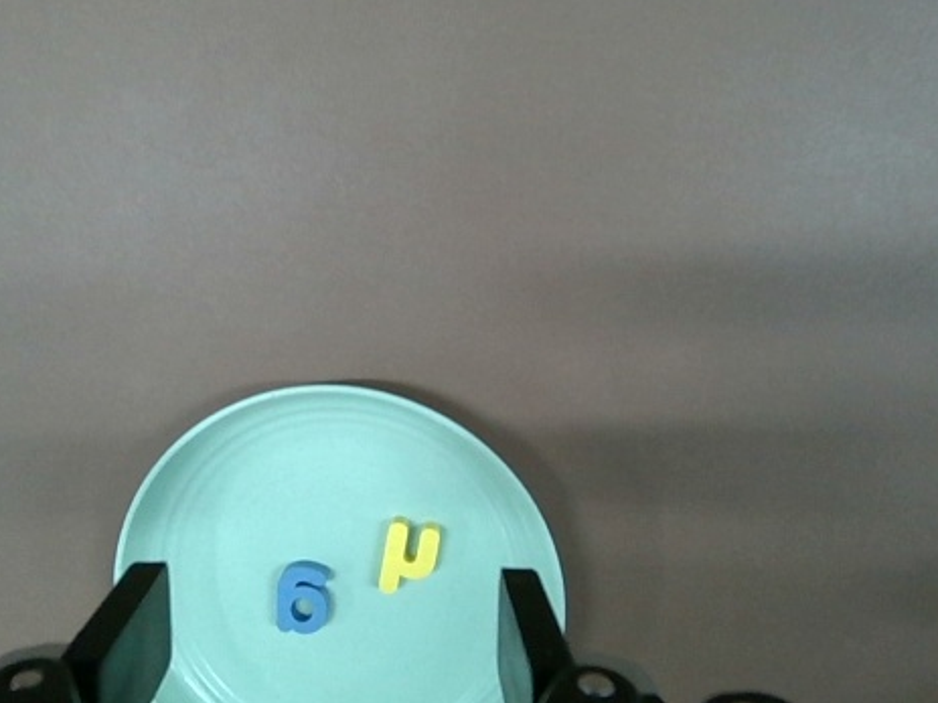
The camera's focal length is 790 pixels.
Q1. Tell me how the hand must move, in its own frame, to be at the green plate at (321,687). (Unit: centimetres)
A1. 2 centimetres to the left, 13 centimetres down and 20 centimetres forward from the fingertips.

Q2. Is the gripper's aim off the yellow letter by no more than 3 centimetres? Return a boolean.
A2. false

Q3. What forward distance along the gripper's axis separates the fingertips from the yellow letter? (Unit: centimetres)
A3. It's 18 centimetres.

